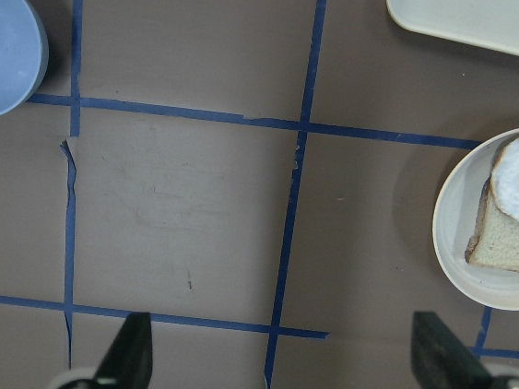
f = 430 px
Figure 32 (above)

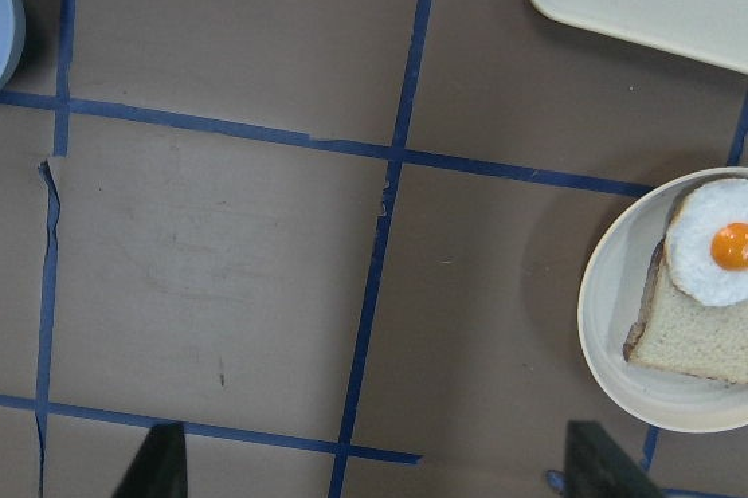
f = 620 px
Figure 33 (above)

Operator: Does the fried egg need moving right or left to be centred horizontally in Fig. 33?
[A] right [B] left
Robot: B
